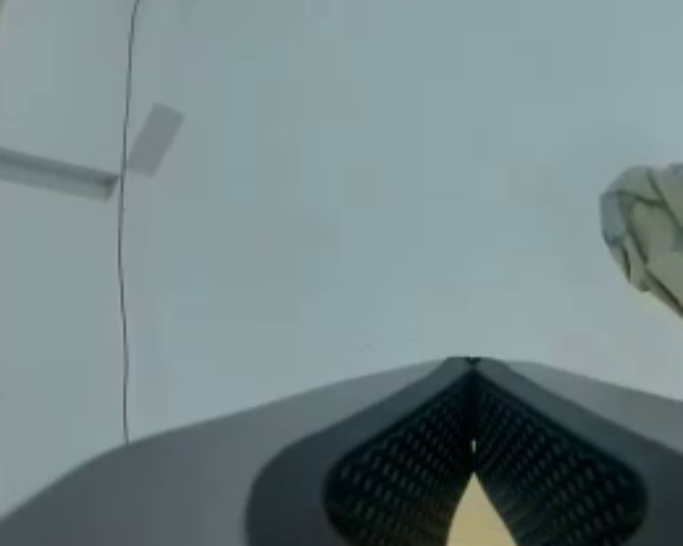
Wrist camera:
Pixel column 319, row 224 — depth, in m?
Estimated at 0.893 m.
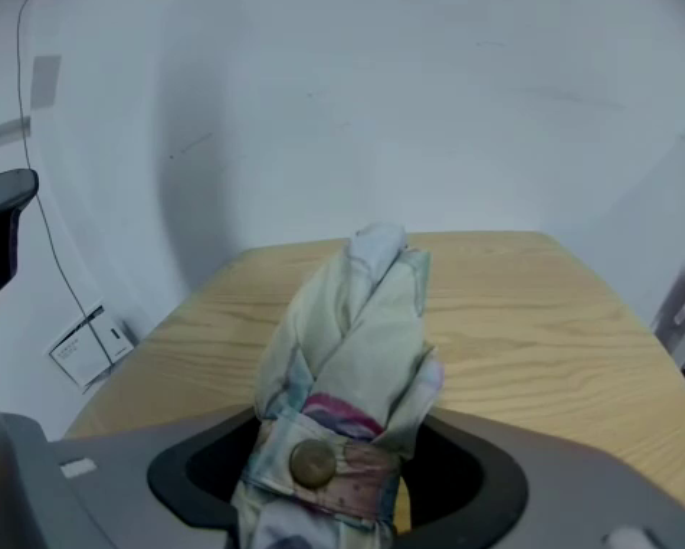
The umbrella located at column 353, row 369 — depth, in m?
Estimated at 0.064 m.
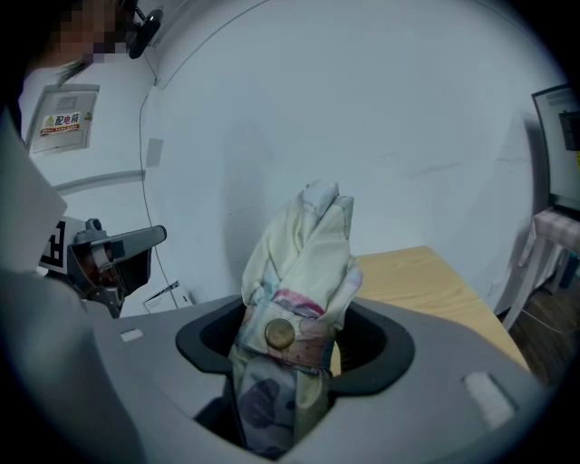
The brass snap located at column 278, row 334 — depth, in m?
Estimated at 0.063 m.
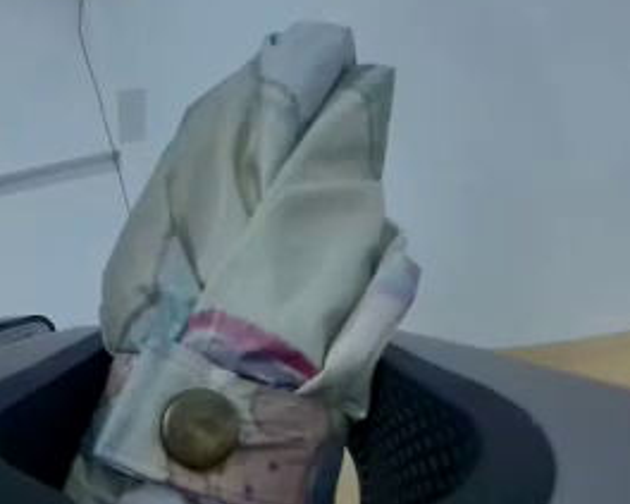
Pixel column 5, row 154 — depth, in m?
Estimated at 0.814 m.
